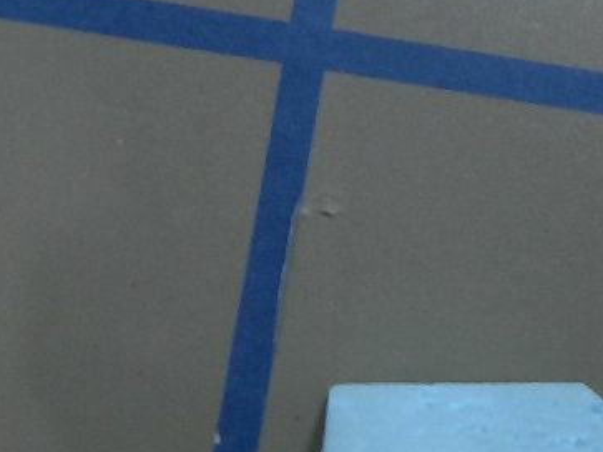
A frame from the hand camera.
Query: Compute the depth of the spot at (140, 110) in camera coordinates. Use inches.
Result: 7.0 in
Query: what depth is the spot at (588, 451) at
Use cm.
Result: 12.8 cm
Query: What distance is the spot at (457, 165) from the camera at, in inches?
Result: 6.8 in
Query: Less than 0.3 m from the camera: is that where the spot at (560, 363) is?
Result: yes
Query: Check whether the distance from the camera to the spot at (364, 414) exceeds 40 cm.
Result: no
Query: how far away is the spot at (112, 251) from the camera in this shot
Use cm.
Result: 17.9 cm
